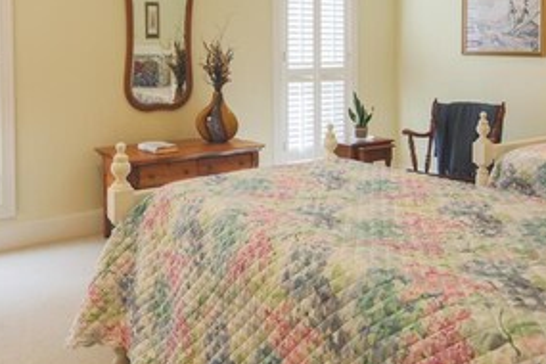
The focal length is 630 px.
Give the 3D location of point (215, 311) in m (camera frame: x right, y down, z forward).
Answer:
(-0.17, 0.37, 1.89)

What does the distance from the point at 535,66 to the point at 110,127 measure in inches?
126

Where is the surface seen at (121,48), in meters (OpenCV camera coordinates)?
(-1.06, -0.93, 4.26)

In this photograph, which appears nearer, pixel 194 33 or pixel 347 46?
pixel 194 33

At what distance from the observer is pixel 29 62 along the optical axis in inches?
153

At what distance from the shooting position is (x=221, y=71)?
4442mm

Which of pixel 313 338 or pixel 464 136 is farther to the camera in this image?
pixel 464 136

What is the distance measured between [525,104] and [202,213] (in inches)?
142

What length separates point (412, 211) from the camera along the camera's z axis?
211 cm

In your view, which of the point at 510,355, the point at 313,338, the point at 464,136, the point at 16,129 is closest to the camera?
the point at 510,355

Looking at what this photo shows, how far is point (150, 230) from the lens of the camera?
2270 mm

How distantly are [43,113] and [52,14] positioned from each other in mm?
649

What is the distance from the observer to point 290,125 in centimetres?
524

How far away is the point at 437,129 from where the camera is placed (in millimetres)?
5021

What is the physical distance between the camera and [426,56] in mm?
5543

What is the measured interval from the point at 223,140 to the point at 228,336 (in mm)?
2749

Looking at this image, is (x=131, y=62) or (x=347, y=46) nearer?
(x=131, y=62)

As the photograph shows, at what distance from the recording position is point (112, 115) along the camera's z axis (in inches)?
170

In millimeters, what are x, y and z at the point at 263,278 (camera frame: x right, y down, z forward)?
(-28, 253, 1747)

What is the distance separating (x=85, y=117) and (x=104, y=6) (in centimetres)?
77

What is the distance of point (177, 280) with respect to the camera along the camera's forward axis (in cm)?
208

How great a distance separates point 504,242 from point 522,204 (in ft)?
1.56

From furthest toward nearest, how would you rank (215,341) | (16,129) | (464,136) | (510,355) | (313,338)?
(464,136)
(16,129)
(215,341)
(313,338)
(510,355)
